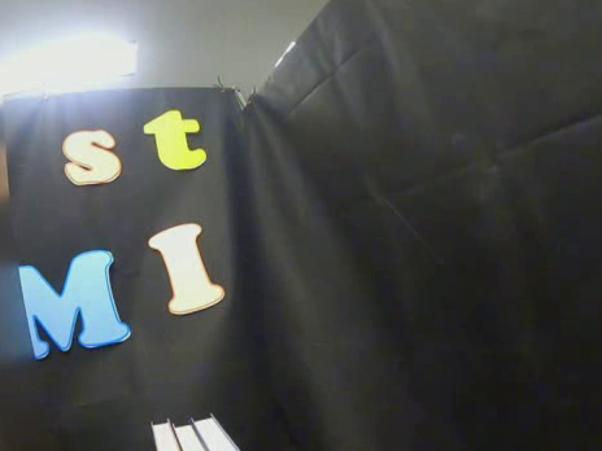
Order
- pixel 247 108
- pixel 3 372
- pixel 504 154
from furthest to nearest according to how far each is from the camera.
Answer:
1. pixel 247 108
2. pixel 504 154
3. pixel 3 372

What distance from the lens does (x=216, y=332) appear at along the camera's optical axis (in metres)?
1.04

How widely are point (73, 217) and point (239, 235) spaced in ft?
1.59

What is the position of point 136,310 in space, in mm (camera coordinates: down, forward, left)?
(248, 998, 423)

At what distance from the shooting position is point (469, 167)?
0.65 metres

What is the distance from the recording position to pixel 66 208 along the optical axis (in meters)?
1.04

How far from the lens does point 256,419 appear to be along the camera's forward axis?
98.1 cm

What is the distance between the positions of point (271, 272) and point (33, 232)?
0.68 m

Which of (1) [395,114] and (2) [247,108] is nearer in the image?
(1) [395,114]

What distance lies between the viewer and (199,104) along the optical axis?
141.7cm

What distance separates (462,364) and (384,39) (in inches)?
27.54

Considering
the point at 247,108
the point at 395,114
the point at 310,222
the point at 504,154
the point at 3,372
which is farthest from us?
the point at 247,108

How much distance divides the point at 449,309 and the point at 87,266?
0.89 metres

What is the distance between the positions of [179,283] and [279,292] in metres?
0.27

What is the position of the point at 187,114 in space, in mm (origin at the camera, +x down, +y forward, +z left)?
(-448, 1373, 366)

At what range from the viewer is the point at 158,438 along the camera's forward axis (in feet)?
1.51

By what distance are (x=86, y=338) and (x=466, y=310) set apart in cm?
88.3

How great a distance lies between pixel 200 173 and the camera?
1.27m

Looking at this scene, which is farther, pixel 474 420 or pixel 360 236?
pixel 360 236

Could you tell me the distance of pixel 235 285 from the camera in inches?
44.15

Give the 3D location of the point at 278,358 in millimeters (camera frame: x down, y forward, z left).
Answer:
(384, 1023, 48)

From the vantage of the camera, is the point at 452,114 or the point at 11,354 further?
the point at 452,114

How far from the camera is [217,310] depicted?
3.513 ft
